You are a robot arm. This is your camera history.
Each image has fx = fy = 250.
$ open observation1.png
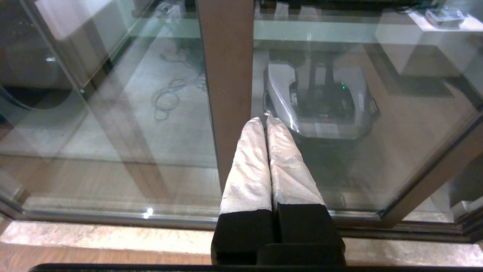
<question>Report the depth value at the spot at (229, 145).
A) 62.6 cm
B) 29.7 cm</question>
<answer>B</answer>
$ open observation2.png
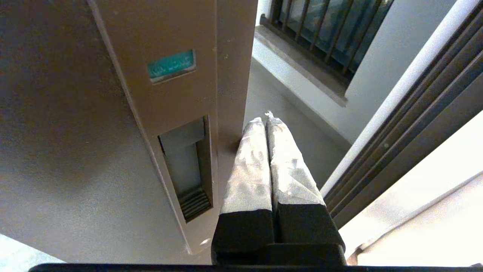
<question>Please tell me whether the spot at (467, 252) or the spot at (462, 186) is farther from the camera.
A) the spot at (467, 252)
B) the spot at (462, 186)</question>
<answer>A</answer>
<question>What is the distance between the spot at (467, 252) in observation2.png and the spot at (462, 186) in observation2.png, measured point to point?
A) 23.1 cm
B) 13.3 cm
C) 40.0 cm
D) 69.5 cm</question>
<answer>A</answer>
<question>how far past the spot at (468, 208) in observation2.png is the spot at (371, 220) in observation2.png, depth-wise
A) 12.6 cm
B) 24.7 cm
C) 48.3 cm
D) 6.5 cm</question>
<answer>B</answer>
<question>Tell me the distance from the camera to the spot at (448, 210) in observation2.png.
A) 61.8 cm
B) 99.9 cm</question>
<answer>A</answer>
